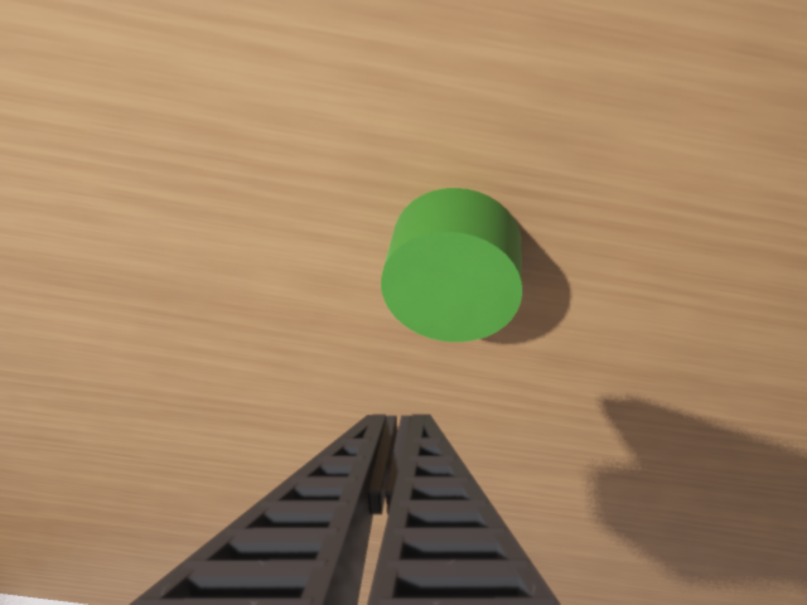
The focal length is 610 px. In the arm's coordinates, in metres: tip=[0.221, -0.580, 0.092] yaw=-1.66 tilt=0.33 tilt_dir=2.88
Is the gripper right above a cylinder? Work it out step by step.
Cylinder: at (454, 266)
Where the gripper would land: (431, 252)
Offset right in the picture ~ 0.008 m
Offset up in the picture ~ -0.005 m
Picture right, in the arm's axes = (cos(yaw), sin(yaw)) = (cos(-1.66), sin(-1.66)) = (-0.089, -0.996)
Picture up, in the arm's axes = (-sin(yaw), cos(yaw)) = (0.996, -0.089)
Move = offset right * picture right + offset up * picture up = 0.008 * (-0.089, -0.996) + (-0.005) * (0.996, -0.089) = (-0.006, -0.008) m
New position = tip + move = (0.221, -0.580) + (-0.006, -0.008) = (0.215, -0.588) m
Distance to move = sqrt((-0.006)**2 + (-0.008)**2) = 0.010 m
Lined up (within 0.02 m)? 0.010 < 0.02, so yes
